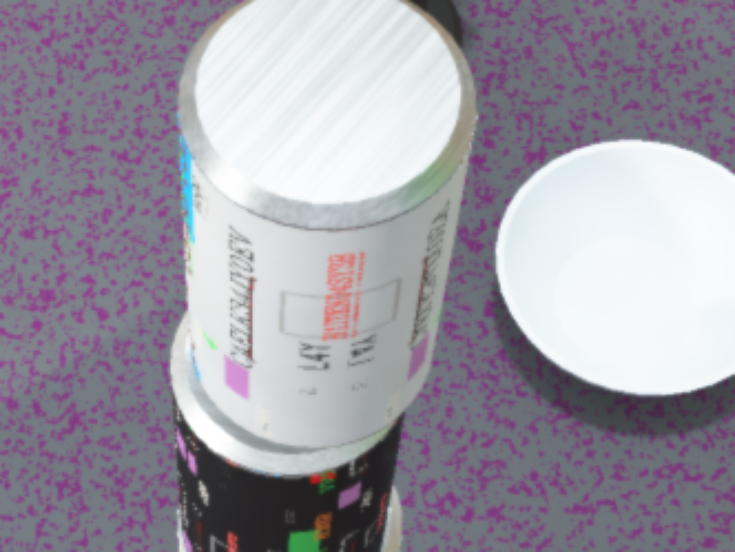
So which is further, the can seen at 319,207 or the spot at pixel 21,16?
the spot at pixel 21,16
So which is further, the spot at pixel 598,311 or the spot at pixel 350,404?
the spot at pixel 598,311
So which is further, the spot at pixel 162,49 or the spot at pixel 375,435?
the spot at pixel 162,49
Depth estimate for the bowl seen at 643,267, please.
83.0 cm
